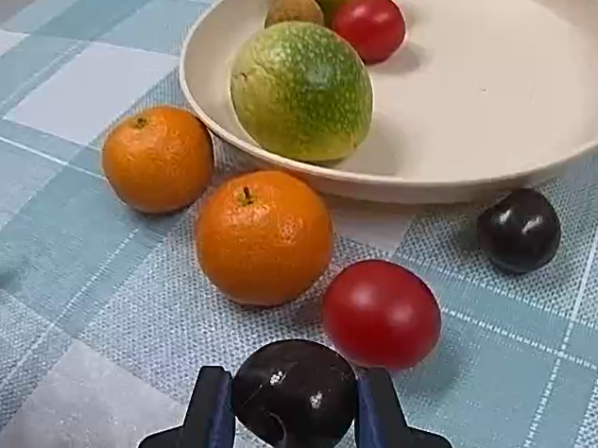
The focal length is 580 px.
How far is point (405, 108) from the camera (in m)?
0.230
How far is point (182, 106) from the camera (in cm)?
26.1
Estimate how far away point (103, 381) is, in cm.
17.1
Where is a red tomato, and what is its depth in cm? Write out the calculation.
Location: (381, 315)
Endpoints: (325, 288), (436, 343)
Size in the image = sqrt((436 - 325)**2 + (343 - 288)**2) = 124 px
Real size ~ 3.2 cm
Distance = focal length * real size / size in the image = 580 * 3.2 / 124 = 15.0 cm
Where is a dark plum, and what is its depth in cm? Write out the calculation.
Location: (296, 412)
Endpoints: (266, 444), (326, 346)
Size in the image = sqrt((326 - 266)**2 + (444 - 346)**2) = 115 px
Real size ~ 2.5 cm
Distance = focal length * real size / size in the image = 580 * 2.5 / 115 = 12.6 cm
